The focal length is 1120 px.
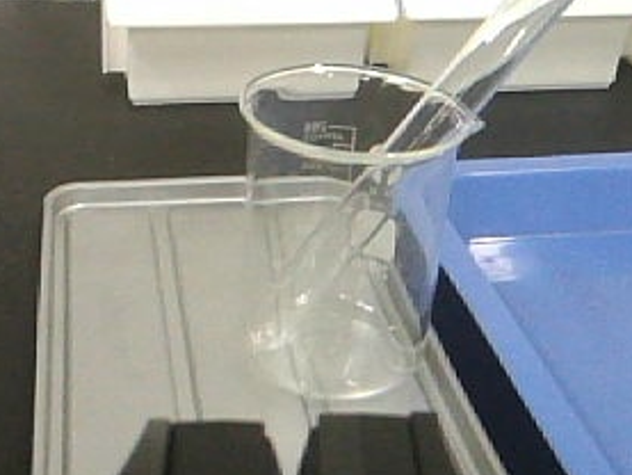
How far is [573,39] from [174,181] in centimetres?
26.5

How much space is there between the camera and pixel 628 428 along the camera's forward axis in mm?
394

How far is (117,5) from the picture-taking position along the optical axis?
0.565 m

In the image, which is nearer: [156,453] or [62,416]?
[156,453]

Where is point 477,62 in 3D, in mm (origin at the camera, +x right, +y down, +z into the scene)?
(54, -58, 373)

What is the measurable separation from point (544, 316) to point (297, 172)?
0.149 meters

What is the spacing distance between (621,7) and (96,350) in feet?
1.219

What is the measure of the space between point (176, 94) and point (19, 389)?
0.261 metres

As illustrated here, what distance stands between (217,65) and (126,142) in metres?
0.072

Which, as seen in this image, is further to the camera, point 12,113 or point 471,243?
point 12,113

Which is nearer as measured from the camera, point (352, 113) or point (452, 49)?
point (352, 113)

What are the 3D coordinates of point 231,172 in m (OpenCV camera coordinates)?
(-0.042, -0.032, 0.550)

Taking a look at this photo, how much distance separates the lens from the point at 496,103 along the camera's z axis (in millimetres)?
650

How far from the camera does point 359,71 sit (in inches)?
15.77

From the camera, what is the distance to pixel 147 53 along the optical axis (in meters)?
0.593

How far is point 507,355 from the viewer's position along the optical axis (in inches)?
14.79

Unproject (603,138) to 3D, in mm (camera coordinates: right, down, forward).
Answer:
(156, -54, 615)

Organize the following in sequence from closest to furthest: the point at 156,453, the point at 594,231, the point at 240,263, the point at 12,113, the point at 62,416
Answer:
the point at 156,453, the point at 62,416, the point at 240,263, the point at 594,231, the point at 12,113

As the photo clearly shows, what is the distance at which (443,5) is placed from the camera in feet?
1.990

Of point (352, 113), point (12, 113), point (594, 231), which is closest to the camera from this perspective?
point (352, 113)

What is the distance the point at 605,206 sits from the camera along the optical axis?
1.660 feet

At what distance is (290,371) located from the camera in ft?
1.282

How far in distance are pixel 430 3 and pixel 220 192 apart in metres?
0.172
